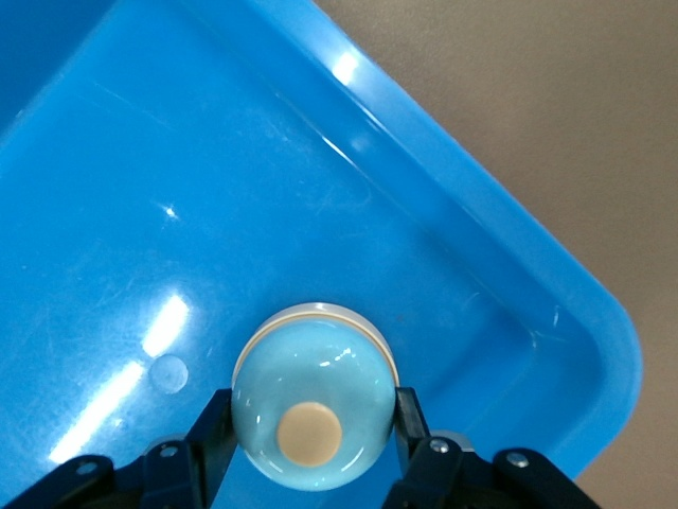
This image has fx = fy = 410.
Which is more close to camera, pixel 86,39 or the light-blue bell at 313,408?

Closer: the light-blue bell at 313,408

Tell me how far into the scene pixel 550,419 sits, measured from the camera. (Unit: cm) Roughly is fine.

Approximately 15 centimetres.

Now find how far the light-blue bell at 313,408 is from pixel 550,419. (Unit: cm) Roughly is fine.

About 9 centimetres.

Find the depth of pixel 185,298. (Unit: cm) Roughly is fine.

Roughly 17 centimetres from the viewpoint.

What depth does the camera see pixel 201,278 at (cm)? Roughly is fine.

17 centimetres, roughly.

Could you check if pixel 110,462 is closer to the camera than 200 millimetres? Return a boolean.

True

